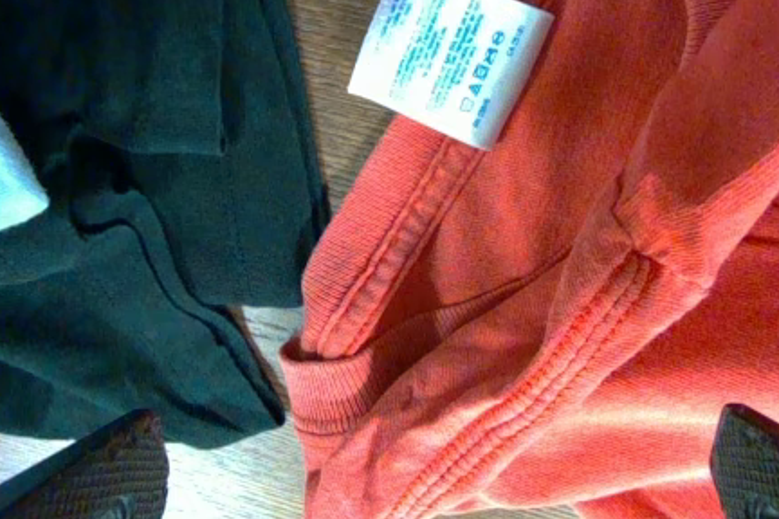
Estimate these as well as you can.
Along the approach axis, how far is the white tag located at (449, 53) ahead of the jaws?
2.5 in in the pointing direction.
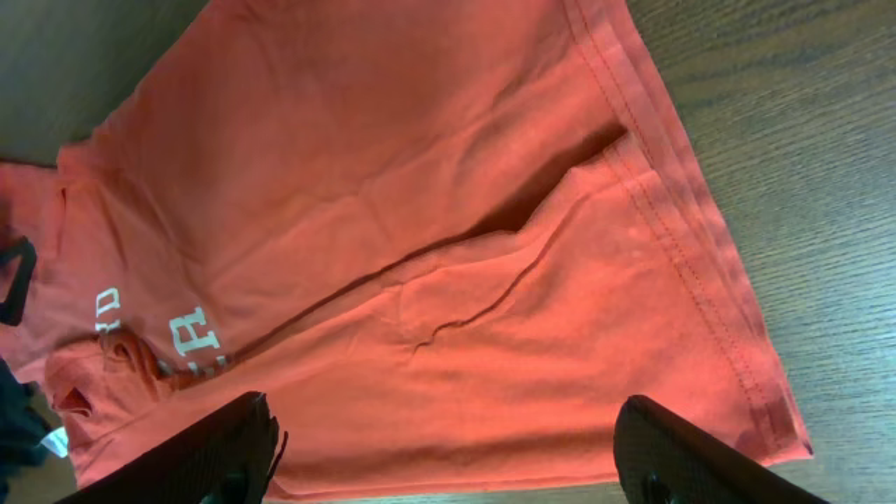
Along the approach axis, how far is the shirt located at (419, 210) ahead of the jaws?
6.7 in in the pointing direction.
